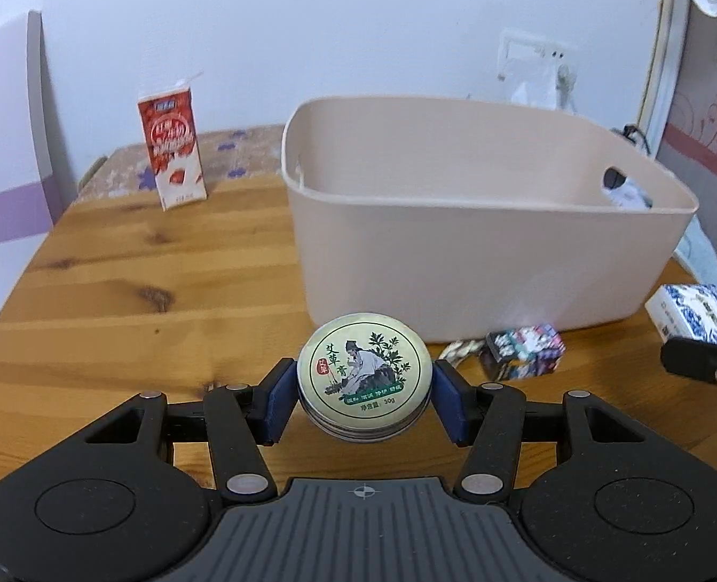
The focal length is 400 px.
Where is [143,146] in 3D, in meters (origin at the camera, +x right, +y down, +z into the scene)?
(-0.360, -0.236, 0.563)

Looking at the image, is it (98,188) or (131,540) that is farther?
(98,188)

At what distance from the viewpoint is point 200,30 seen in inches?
18.88

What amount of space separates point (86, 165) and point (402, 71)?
23.24 inches

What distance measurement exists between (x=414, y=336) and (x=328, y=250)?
79 mm

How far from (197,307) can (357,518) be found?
0.272m

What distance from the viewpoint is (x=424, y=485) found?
62mm

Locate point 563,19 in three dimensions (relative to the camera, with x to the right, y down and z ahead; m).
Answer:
(0.376, -0.495, 0.531)

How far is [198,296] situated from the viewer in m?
0.304

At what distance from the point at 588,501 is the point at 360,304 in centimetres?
18.5

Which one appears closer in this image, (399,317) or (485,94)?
(399,317)

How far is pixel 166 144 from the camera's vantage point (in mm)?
361

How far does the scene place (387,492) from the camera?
0.199 ft

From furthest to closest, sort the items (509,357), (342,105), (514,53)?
1. (514,53)
2. (342,105)
3. (509,357)

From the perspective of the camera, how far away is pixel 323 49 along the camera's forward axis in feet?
1.770

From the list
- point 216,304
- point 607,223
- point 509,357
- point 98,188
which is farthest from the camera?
point 98,188

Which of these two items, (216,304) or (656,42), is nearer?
(216,304)

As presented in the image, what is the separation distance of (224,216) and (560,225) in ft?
1.063

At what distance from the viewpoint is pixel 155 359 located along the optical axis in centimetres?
25.5

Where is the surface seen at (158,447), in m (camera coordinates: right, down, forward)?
(-0.043, 0.034, 0.073)

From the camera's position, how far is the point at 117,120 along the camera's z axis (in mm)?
544

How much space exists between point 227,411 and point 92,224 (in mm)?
424

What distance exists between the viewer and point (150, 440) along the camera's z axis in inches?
2.85
